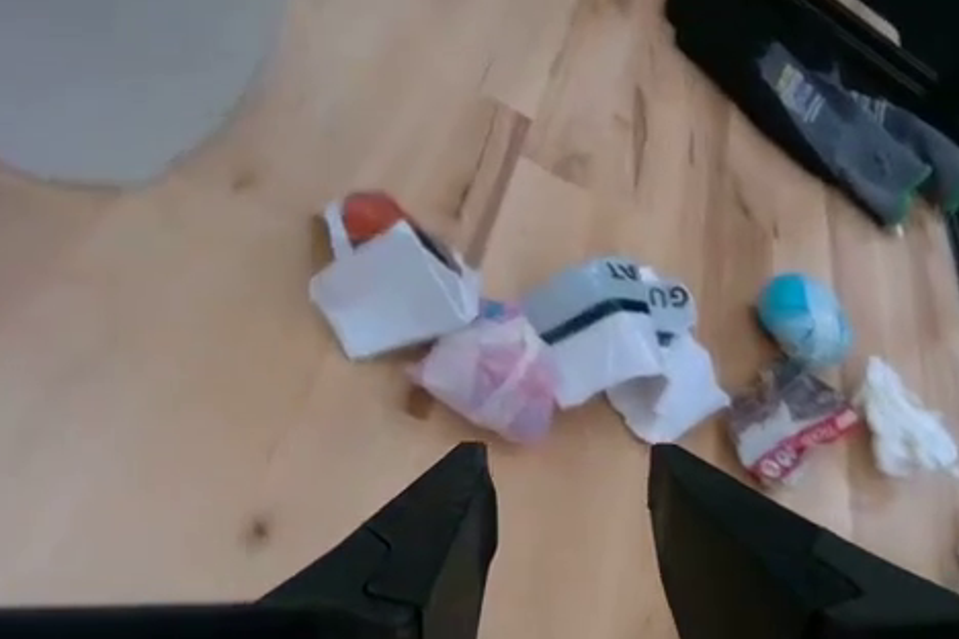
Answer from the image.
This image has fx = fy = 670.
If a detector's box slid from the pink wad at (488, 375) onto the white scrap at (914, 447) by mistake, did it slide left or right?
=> Right.
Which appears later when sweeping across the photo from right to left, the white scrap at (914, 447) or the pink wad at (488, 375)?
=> The pink wad.
